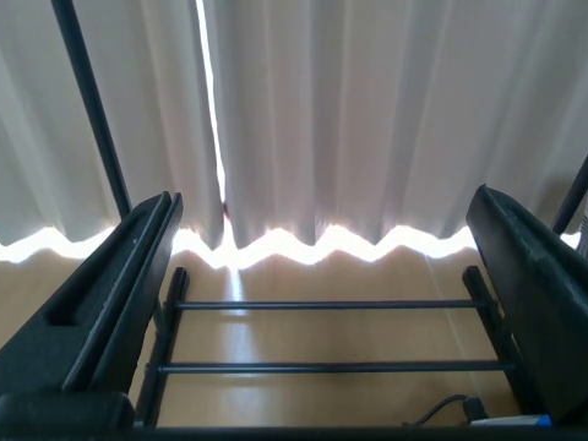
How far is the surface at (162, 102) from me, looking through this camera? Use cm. 86.2 centimetres
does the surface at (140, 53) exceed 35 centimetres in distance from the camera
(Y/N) Y
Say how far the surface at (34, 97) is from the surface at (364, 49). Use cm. 68.7 centimetres
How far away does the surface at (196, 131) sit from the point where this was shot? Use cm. 87.1 centimetres
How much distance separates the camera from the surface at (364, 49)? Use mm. 779 millimetres
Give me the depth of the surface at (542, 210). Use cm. 103.6 centimetres
